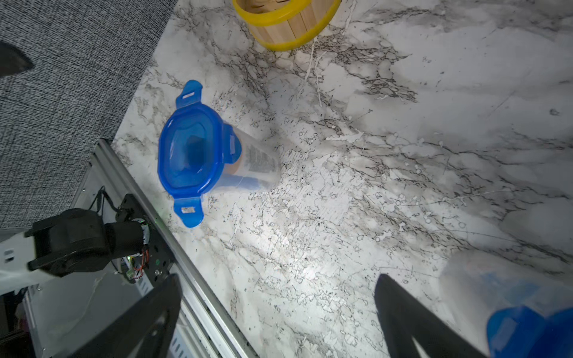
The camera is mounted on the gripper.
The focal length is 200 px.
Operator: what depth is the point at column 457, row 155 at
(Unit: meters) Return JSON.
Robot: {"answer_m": 0.218}
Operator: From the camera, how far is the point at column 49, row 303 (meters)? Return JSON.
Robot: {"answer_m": 0.557}
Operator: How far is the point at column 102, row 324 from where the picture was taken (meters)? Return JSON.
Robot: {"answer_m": 0.446}
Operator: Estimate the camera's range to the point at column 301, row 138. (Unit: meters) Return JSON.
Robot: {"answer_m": 0.298}
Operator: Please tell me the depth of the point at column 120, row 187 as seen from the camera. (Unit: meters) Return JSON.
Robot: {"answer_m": 0.479}
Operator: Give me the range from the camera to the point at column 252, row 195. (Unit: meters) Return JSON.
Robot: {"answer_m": 0.323}
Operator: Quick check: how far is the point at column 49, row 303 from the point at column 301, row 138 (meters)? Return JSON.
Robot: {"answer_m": 0.818}
